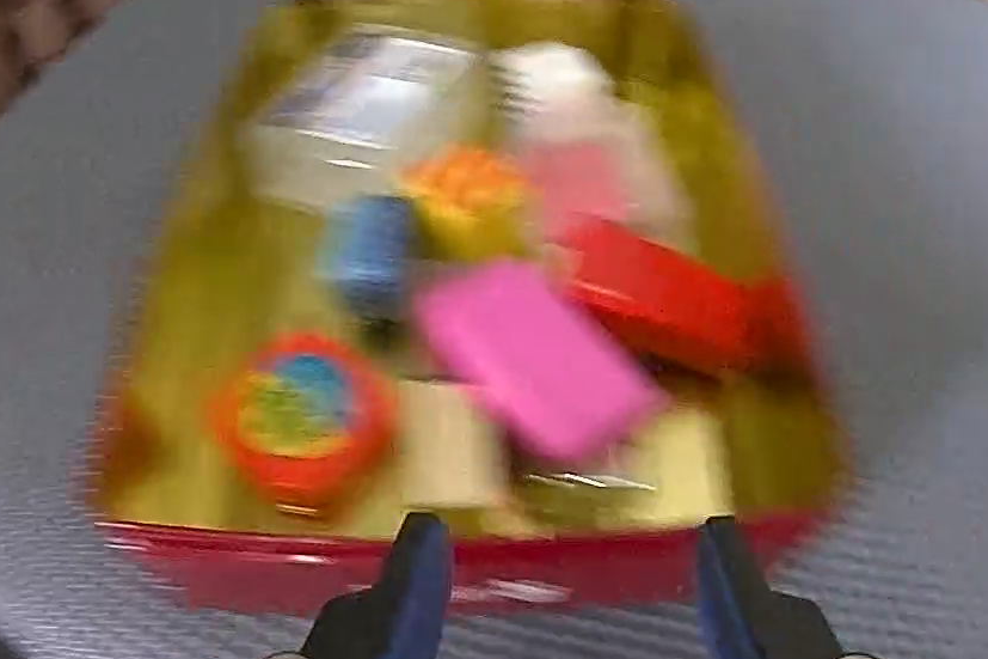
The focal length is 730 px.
For the pink block @ [535, 365], the width is 3.6 cm.
The depth of the red block @ [667, 287] is 21.2 cm.
The camera is separated from the orange round tape measure @ [302, 420] by 18.8 cm.
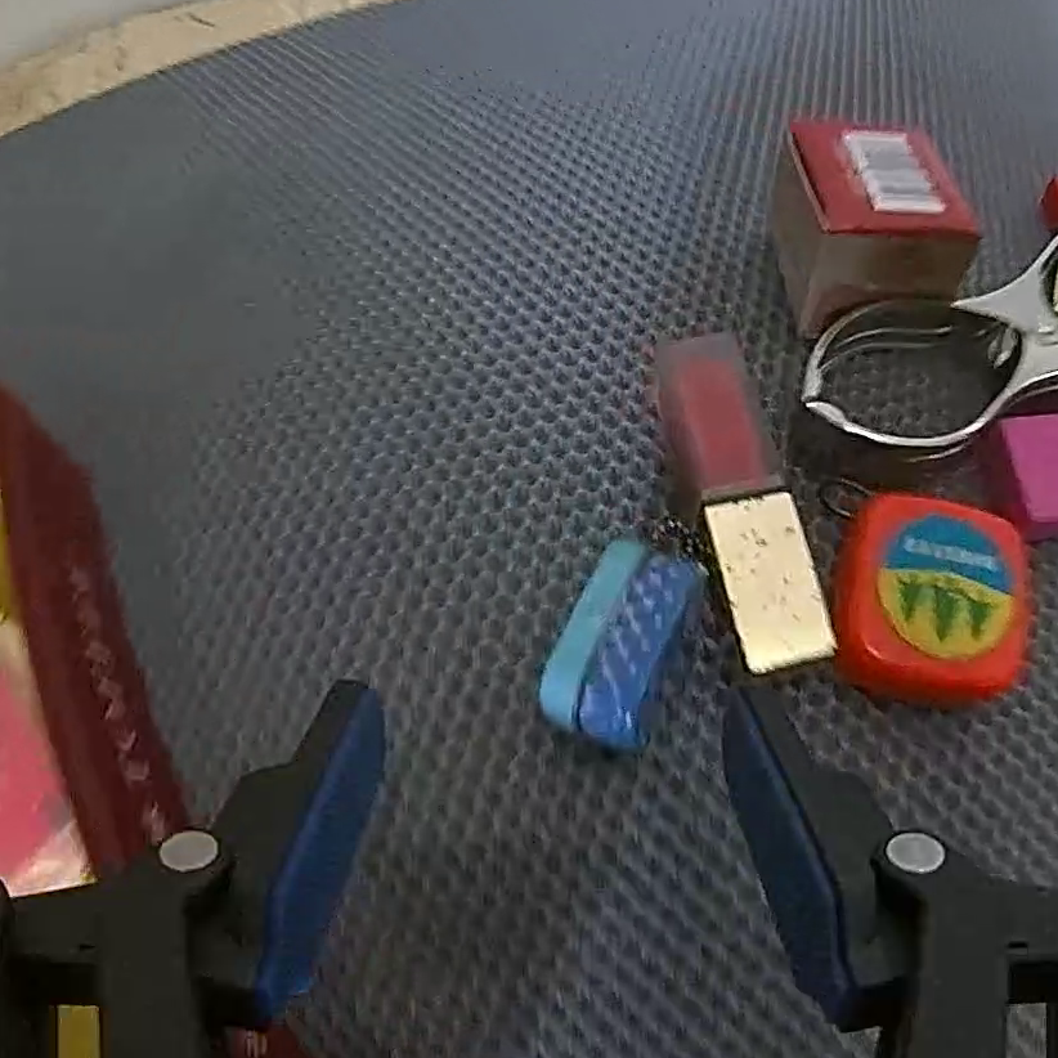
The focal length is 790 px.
For the blue case @ [619, 657], the width is 2.2 cm.
The depth of the blue case @ [619, 657] is 14.8 cm.
